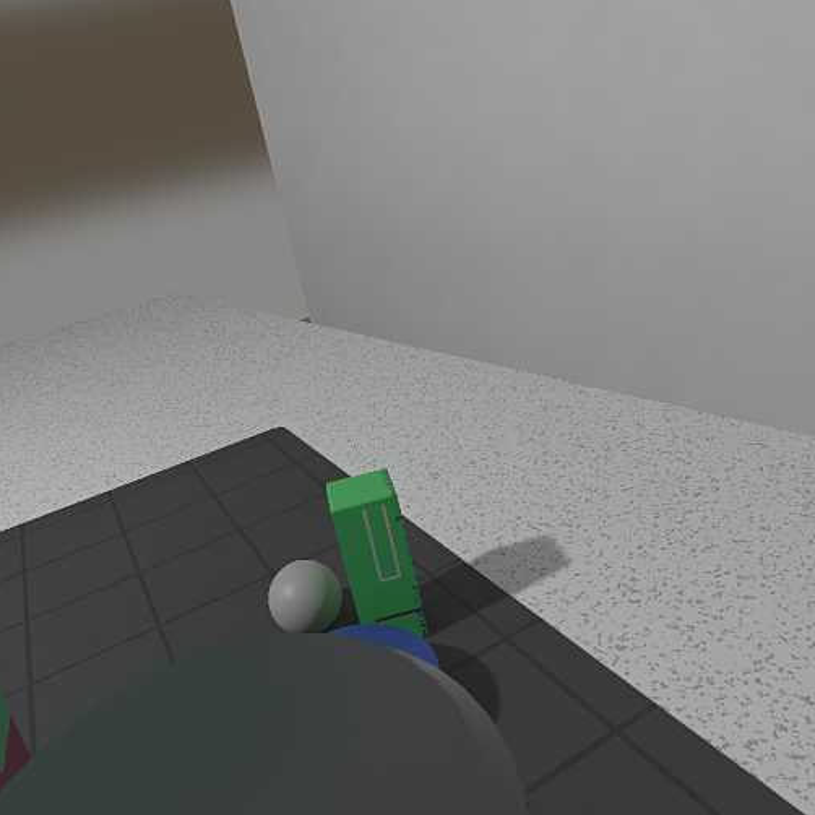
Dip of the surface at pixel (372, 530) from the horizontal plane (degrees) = 90
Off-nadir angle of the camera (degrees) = 69
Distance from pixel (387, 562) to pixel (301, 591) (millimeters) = 39
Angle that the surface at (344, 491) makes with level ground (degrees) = 0
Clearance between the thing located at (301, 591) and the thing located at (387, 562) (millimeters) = 5
